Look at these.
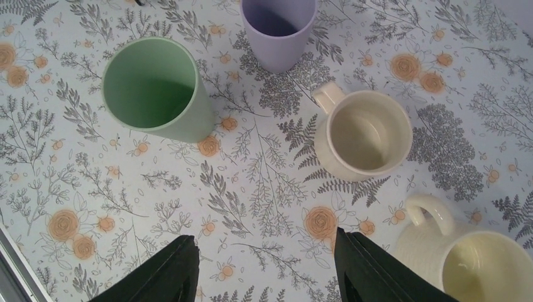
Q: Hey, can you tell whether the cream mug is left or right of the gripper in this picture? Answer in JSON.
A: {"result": "right"}
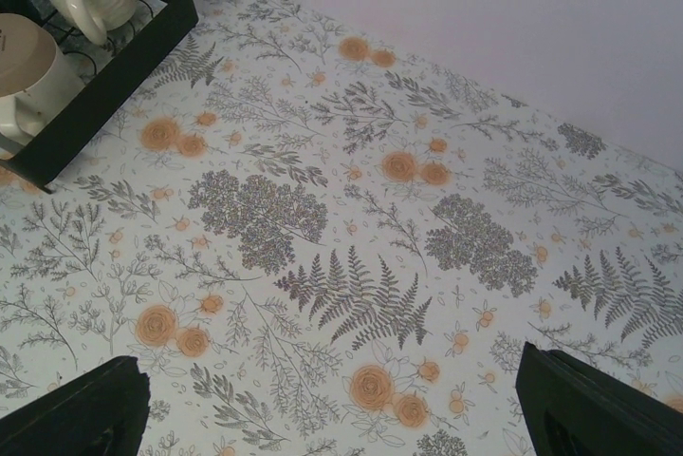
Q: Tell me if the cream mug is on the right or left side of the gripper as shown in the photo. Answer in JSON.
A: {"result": "left"}
